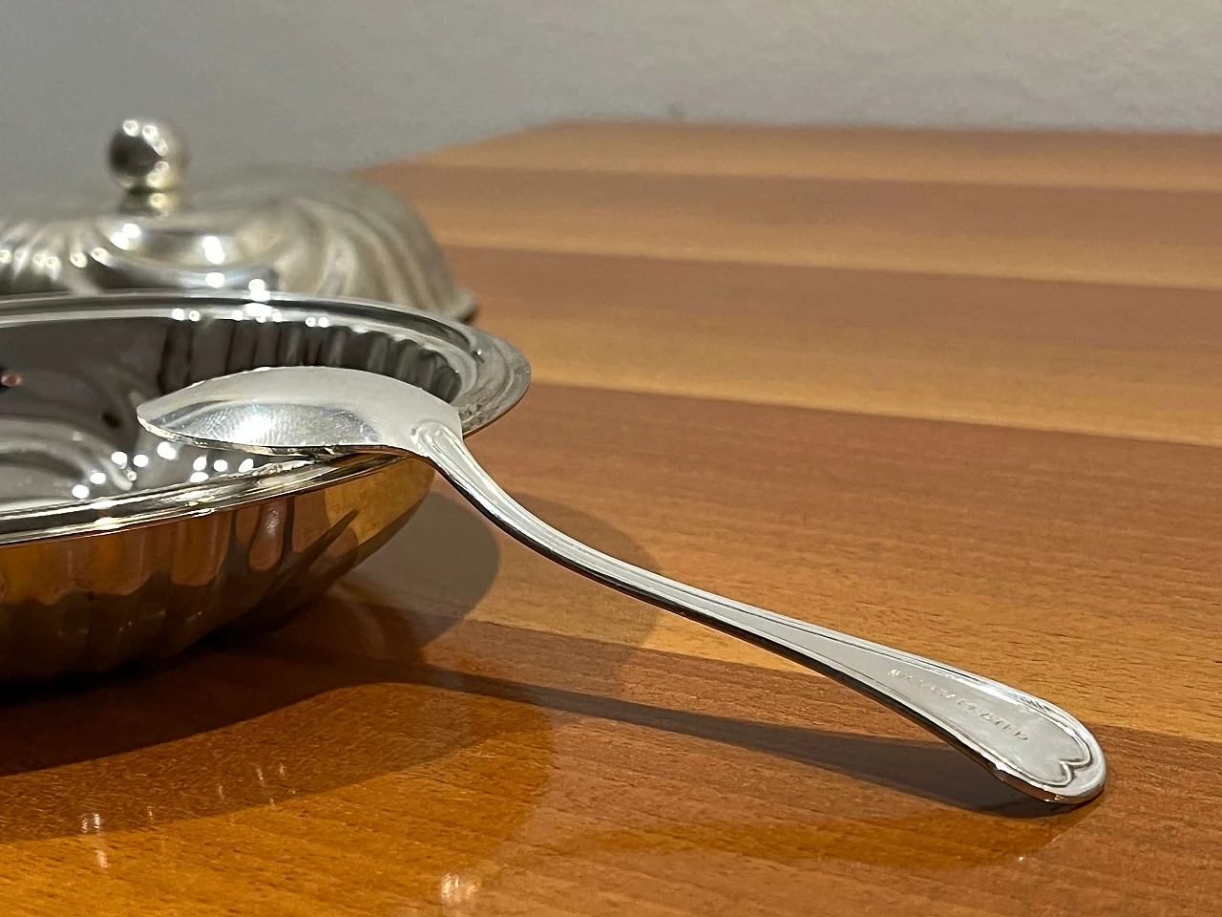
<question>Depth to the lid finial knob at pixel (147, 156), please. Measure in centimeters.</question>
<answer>around 65.0 cm</answer>
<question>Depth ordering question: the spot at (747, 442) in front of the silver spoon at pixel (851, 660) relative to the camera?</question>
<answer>no</answer>
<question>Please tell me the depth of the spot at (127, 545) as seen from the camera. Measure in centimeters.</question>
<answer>around 35.6 cm</answer>
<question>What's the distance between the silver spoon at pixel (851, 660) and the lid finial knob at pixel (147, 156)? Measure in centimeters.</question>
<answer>around 37.0 cm</answer>
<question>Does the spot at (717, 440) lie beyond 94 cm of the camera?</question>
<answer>no</answer>
